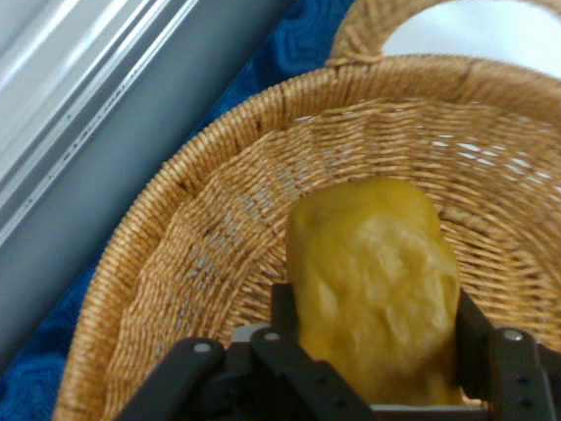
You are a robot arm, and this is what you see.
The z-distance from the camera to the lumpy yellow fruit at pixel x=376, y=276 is 15.5 cm.
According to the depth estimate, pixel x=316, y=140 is 26.8 cm from the camera.
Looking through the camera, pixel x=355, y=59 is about 23.1 cm away.
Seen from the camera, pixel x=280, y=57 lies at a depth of 58.4 cm.
